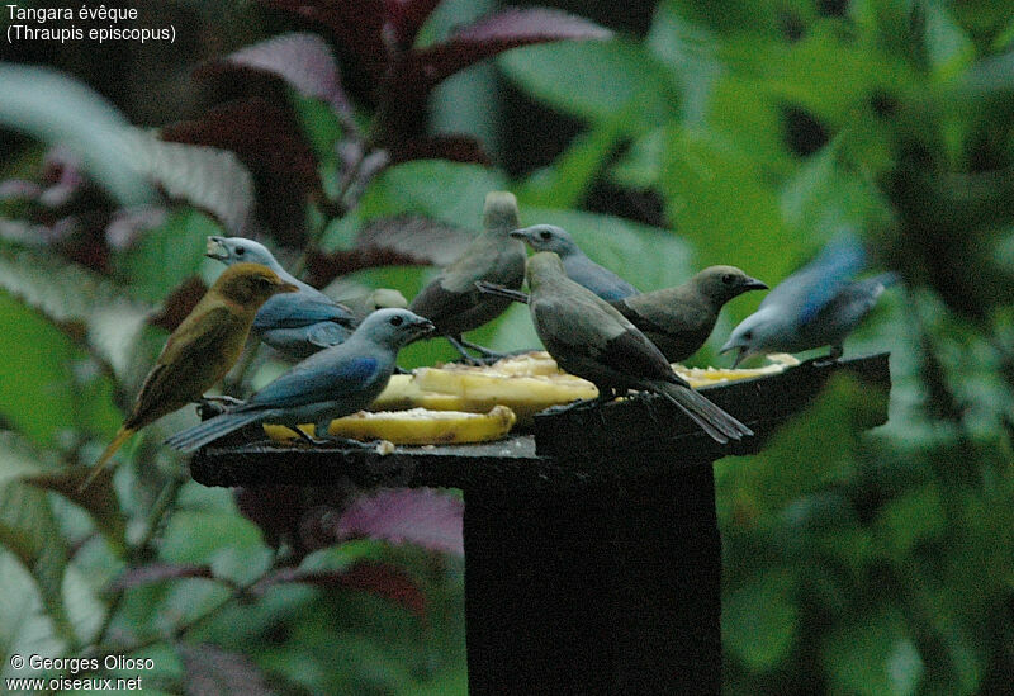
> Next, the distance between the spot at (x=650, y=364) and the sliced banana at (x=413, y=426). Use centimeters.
14.9 centimeters
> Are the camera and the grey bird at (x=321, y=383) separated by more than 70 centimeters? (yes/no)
yes
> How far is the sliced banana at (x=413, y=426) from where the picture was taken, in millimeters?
1067 millimeters
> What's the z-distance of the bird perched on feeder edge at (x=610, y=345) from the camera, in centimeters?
102.0 centimeters
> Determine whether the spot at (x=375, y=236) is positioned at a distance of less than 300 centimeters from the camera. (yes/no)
yes
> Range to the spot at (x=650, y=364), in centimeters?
101.6 centimeters
